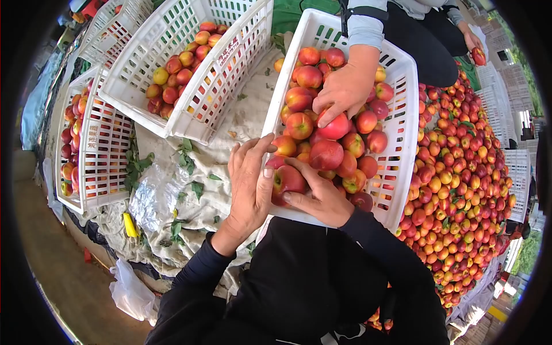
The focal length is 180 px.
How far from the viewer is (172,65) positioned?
43.3 centimetres

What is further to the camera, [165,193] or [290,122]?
[165,193]

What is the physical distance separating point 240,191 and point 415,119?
0.44m

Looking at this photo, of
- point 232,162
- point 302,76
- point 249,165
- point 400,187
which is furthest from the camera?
point 302,76

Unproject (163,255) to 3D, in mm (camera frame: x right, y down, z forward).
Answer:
(-485, 347, 545)

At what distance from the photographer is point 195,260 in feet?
0.83

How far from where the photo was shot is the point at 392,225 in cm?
34.0

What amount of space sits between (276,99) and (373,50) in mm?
216

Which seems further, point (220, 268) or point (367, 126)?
point (367, 126)

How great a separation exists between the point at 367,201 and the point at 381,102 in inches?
11.35

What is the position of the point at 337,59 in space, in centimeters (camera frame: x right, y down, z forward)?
(15.7, -31.0, 40.4)

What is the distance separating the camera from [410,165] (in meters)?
0.34

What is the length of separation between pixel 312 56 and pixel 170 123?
0.40 m

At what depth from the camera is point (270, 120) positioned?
310mm

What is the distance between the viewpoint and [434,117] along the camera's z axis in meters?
0.66

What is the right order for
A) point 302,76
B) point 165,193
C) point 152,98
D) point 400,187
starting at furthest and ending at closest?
point 165,193, point 152,98, point 302,76, point 400,187

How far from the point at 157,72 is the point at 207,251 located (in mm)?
591

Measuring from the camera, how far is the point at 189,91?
0.29m

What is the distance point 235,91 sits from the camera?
0.57 metres

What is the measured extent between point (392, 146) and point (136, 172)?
901 mm

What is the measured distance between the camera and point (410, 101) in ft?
1.15

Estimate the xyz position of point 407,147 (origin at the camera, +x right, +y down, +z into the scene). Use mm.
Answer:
(312, -58, 351)

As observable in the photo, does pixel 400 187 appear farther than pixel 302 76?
No
